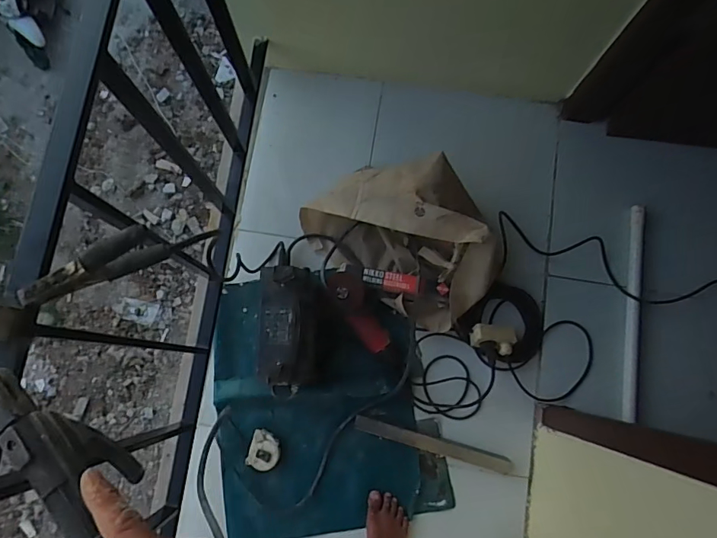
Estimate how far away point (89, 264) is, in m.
0.494
